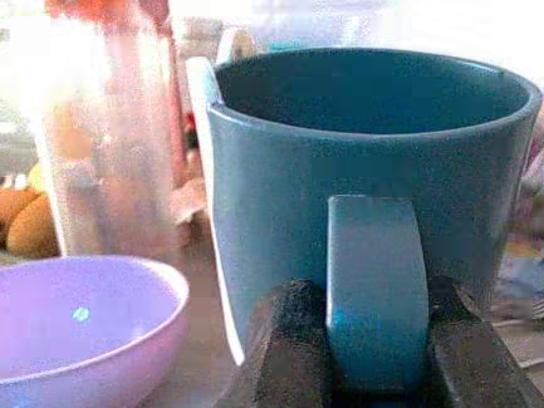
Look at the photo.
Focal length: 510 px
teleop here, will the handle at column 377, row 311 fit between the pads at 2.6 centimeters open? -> yep
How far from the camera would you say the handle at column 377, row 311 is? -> The camera is 71 millimeters from the handle at column 377, row 311.
